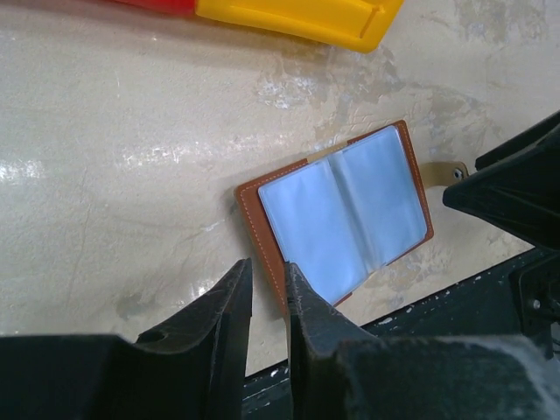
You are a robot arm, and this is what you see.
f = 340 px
Query: What's the camera's distance to the point at x=57, y=31 in centimeters?
Result: approximately 17.6 centimeters
Query: Depth comparison between the point at x=21, y=201 and the point at x=478, y=125: which is farther?
Result: the point at x=478, y=125
Query: What's the spatial distance between the point at x=384, y=279 and the point at x=57, y=31 in centimeters?
Result: approximately 26.7 centimeters
Query: how far apart the point at x=478, y=125 and the point at x=211, y=82
Answer in centimeters.
Result: approximately 25.1 centimeters
Query: Less than 30 centimeters from the camera: is that where the point at x=211, y=82 is?
Result: yes
Query: depth from camera for the point at x=195, y=150
Answer in centimeters.
Result: approximately 20.8 centimeters
Query: Camera distance of the point at x=384, y=279 in centimeters?
Result: approximately 27.5 centimeters
